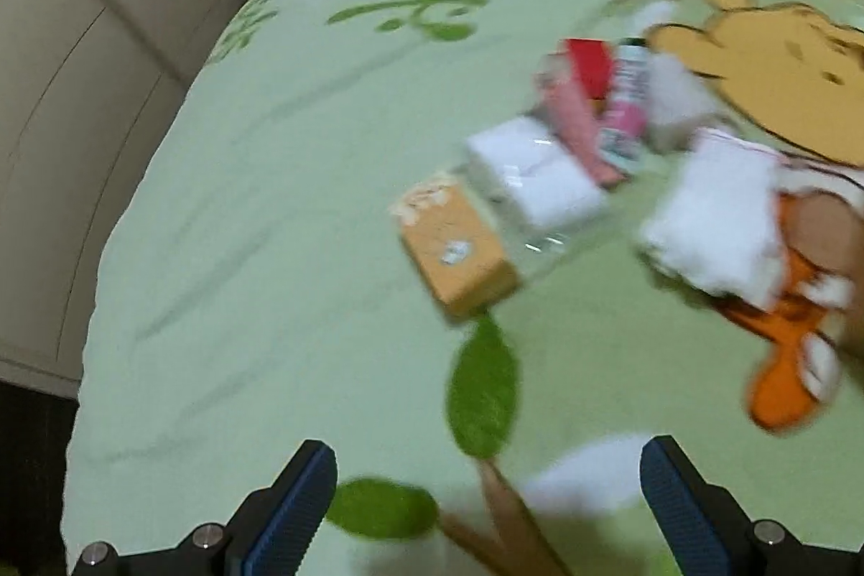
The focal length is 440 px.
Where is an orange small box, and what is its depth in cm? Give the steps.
Pixel: (459, 255)
Edge pixels: (417, 266), (487, 225)
Size in the image = √((487 − 417)² + (266 − 225)²) = 81 px
Real size ≈ 4.9 cm
Depth = focal length × real size / size in the image = 440 × 4.9 / 81 = 26.6 cm
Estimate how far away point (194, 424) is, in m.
0.300
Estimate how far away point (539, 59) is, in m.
0.349
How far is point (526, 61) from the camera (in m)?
0.350
